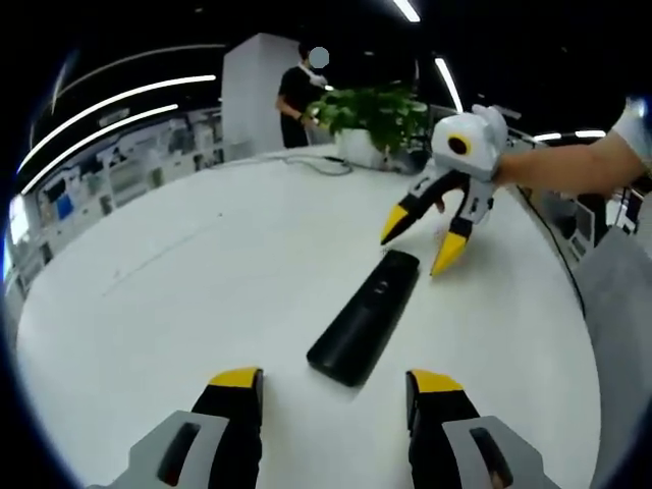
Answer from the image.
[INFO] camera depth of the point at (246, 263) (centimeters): 22.4
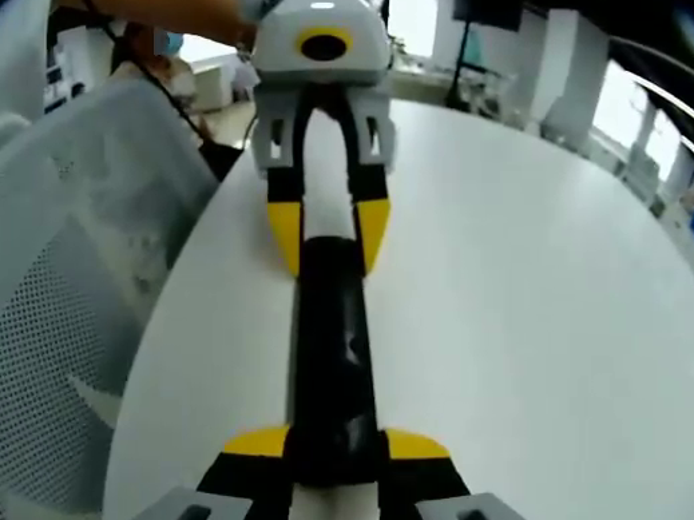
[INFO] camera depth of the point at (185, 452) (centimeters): 9.7
